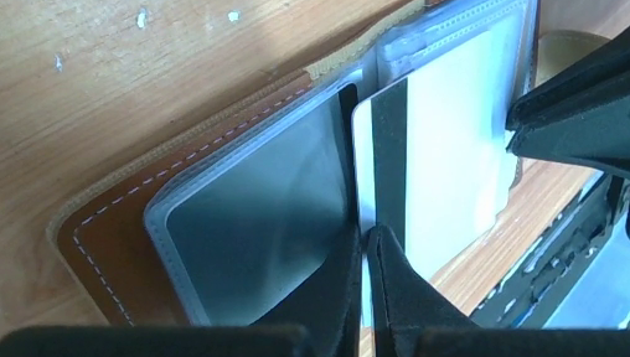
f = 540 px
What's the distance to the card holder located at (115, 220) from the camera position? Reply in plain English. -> The camera is 4.1 in from the card holder located at (115, 220).
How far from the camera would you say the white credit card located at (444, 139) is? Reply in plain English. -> About 6.1 in.
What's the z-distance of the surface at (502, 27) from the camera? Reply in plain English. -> Close to 6.0 in.
